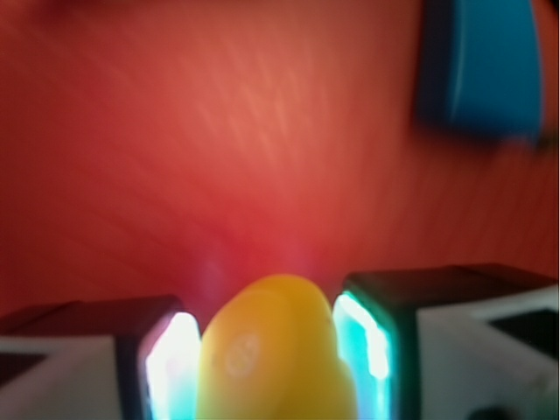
How far is pixel x=323, y=180 to pixel x=131, y=243? (in millimetres)
=> 69
Find the distance between pixel x=94, y=80 and the camera. (in millimetres)
=> 91
What's the z-distance of pixel x=131, y=243 from the camera? (in millimetres)
=> 96
So is pixel x=225, y=102 further from the camera than 42mm, would you say? Answer yes or no.
=> Yes
Give me the depth of pixel x=80, y=265. (in millimetres)
=> 96
Estimate depth: pixel x=323, y=180. (in millimetres)
=> 99
